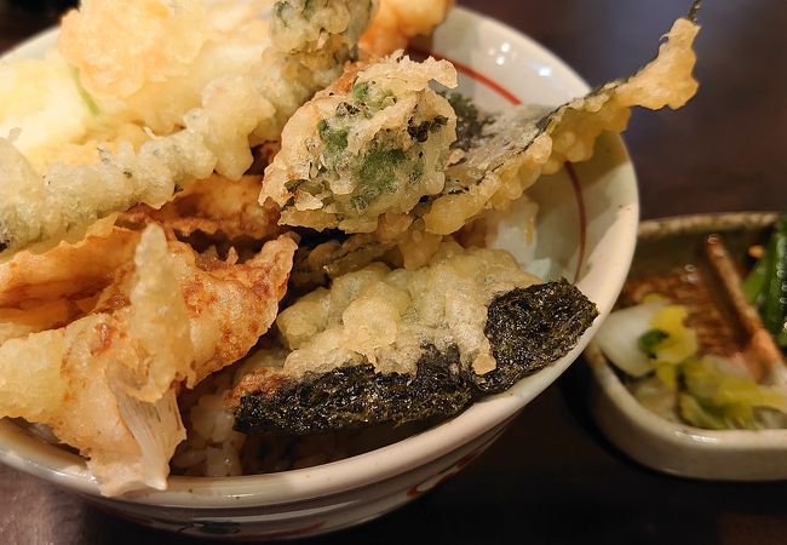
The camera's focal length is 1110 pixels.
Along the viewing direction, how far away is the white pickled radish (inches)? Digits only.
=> 12.0
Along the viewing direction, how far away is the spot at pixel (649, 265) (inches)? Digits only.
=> 13.3
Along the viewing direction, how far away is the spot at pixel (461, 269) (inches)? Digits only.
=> 9.2
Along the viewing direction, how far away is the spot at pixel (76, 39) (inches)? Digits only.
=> 9.9
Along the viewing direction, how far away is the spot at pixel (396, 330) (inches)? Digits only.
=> 8.8
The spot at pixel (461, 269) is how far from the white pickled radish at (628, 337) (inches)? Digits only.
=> 3.4
